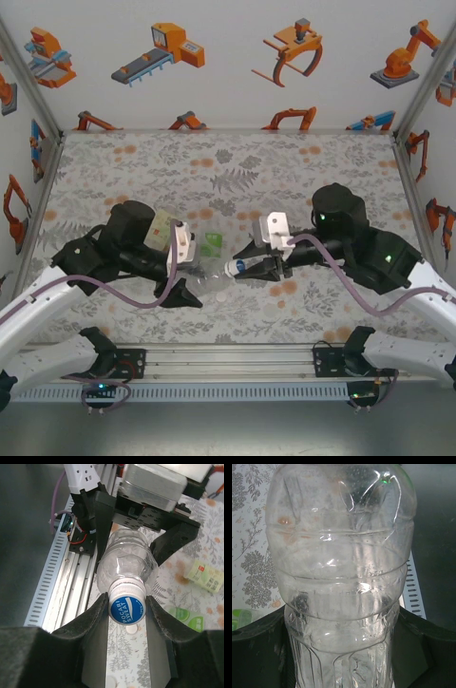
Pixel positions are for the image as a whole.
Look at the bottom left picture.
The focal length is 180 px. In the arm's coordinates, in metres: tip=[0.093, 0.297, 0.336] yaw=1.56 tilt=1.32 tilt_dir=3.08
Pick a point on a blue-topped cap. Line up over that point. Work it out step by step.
Blue-topped cap: pixel (127, 607)
Where the gripper would land: (128, 599)
Gap right in the image ≈ -0.002 m
Gap up in the image ≈ -0.010 m
Image right, in the arm's axes = (cos(yaw), sin(yaw)) = (cos(1.56), sin(1.56)) = (0.011, 1.000)
Image up, in the arm's axes = (-sin(yaw), cos(yaw)) = (-1.000, 0.011)
Move = gap right · image right + gap up · image up = -0.002 · (0.011, 1.000) + (-0.010) · (-1.000, 0.011) = (0.010, -0.002) m
New position = tip + move = (0.093, 0.297) + (0.010, -0.002) = (0.103, 0.295) m
Distance to move = √(0.010² + (-0.002)²) = 0.010 m
Lined up before the move (within 0.02 m)? 0.010 < 0.02, so yes
